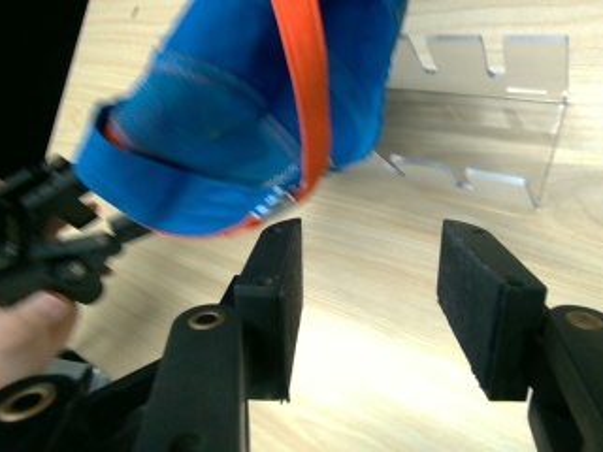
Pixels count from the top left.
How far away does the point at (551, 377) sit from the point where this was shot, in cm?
~6.3 cm.
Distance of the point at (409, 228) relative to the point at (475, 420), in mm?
~119 mm.
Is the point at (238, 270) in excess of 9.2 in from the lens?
Yes.
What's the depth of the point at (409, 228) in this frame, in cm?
~26.3 cm.
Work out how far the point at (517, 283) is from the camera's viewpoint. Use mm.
~68 mm.
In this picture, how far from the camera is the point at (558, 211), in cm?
~21.2 cm.
